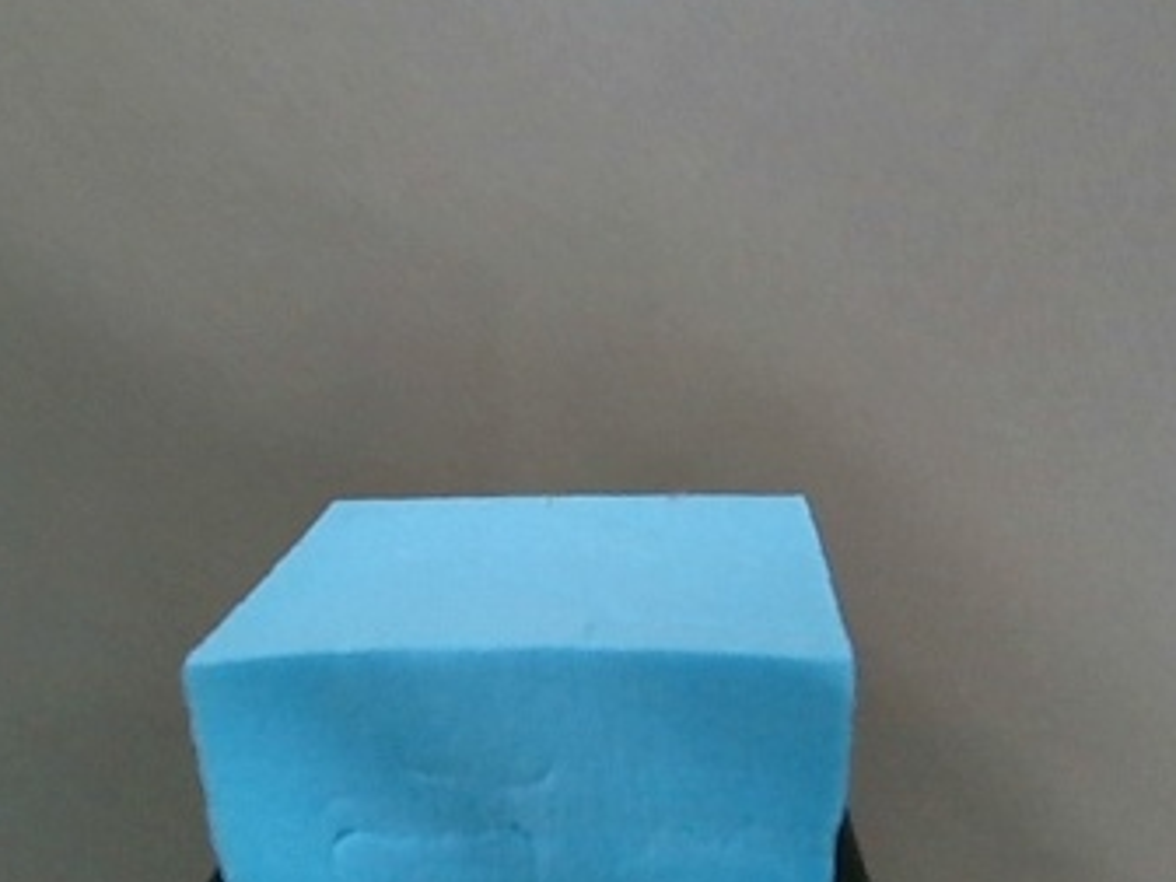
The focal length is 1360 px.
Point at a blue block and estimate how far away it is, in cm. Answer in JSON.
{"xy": [530, 743], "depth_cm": 12.6}
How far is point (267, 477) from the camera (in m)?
0.24
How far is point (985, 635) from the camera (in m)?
0.25
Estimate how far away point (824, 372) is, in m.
0.24
